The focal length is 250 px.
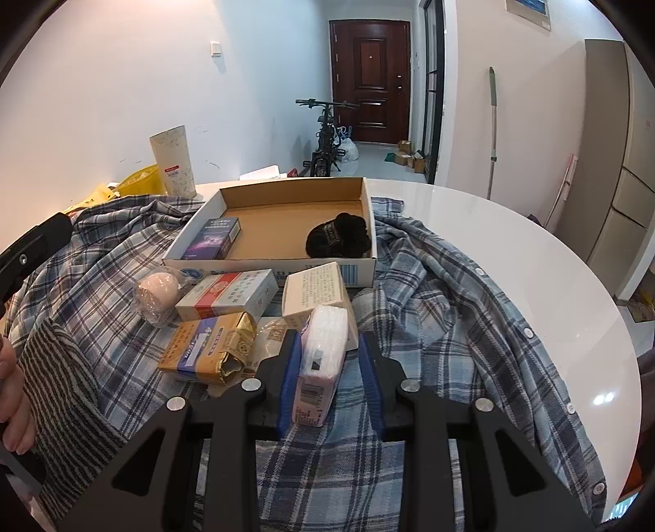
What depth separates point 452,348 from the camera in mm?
188

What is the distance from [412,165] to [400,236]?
2874 mm

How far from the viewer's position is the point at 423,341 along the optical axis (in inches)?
7.56

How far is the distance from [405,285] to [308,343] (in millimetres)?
131

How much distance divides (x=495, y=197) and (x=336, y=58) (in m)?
3.311

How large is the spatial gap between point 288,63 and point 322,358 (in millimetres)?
2508

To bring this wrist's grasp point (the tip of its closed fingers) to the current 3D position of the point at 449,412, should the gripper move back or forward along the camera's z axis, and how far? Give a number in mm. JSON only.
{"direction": "back", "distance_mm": 67}

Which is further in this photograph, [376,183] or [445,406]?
[376,183]

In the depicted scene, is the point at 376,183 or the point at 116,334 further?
the point at 376,183

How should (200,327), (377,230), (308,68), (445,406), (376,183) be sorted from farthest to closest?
1. (308,68)
2. (376,183)
3. (377,230)
4. (200,327)
5. (445,406)

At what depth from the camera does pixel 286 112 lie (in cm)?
188.1

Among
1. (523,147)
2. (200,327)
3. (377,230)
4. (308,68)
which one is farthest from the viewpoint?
(308,68)

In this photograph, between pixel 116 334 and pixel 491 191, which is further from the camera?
pixel 491 191

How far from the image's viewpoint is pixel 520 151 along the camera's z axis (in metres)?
1.012

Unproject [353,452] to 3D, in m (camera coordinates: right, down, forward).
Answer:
(0.017, 0.116, 0.132)

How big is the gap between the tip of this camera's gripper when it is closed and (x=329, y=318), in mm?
13

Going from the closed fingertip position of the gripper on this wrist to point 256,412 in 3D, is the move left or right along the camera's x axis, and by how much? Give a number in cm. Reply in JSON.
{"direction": "left", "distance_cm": 2.2}

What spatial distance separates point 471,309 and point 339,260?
13.1cm

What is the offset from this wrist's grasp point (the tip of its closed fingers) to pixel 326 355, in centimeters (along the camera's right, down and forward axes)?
(-0.1, 0.4, -1.1)

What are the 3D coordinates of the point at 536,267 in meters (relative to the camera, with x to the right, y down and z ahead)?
(0.307, -0.009, 0.274)

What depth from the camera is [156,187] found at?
0.454 meters

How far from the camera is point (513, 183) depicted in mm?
1145

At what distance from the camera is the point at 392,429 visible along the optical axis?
0.061 metres

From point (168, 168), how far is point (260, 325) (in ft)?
1.423

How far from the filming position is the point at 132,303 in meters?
0.240

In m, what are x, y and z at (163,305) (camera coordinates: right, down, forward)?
(-0.150, 0.030, 0.196)

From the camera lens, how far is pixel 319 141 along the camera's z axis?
88.94 inches
